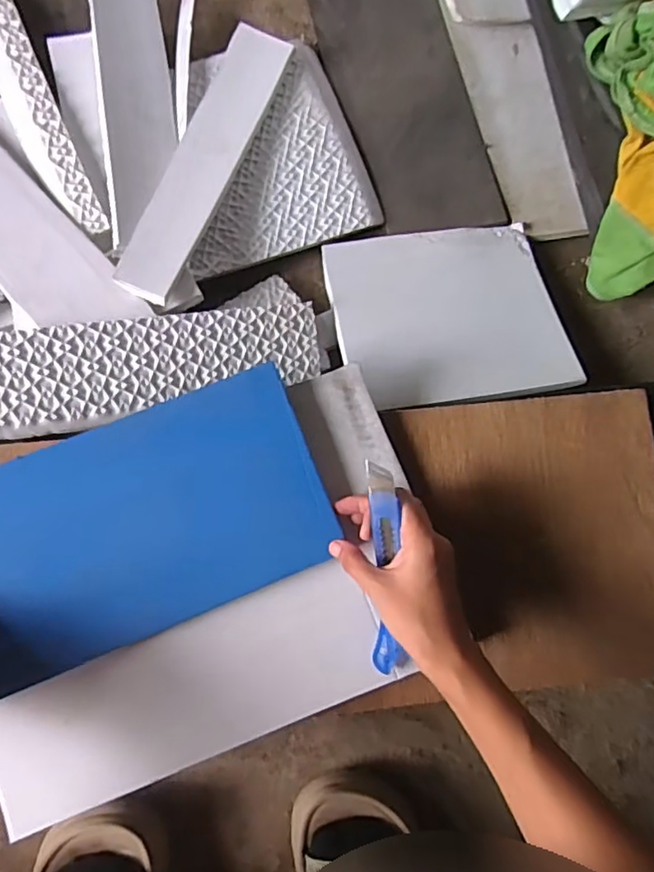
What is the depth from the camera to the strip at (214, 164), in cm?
51.3
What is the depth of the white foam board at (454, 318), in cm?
52.6
